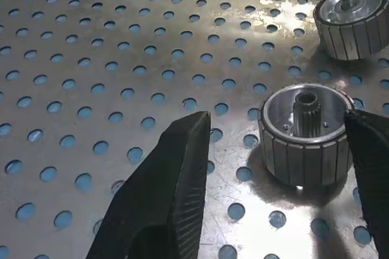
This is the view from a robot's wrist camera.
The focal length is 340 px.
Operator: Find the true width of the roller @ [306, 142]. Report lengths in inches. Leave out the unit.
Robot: 1.2
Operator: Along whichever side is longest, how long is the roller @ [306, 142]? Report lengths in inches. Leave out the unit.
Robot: 1.7
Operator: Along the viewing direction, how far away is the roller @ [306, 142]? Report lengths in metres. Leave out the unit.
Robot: 0.112
